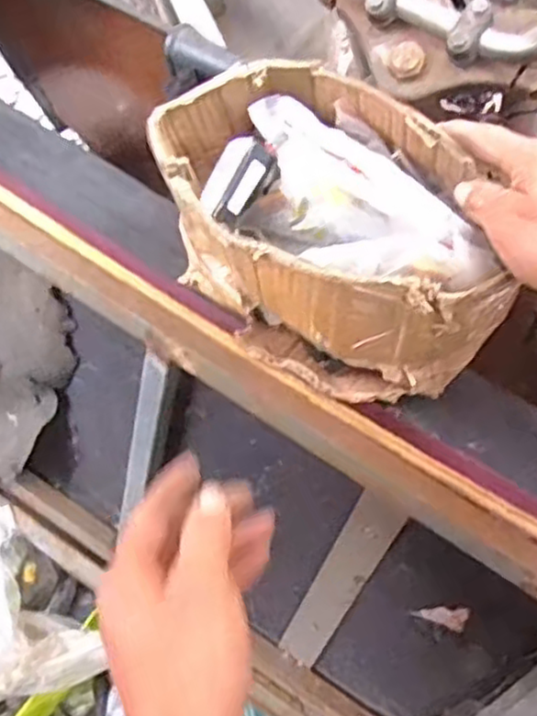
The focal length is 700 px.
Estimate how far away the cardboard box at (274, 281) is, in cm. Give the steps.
Edge pixels: (161, 105), (482, 346)
Real span ≈ 26.6 cm
Span in pixels = √((482 - 161)² + (346 - 105)²) = 401 px
Depth = focal length × real span / span in pixels = 700 × 26.6 / 401 = 46.4 cm
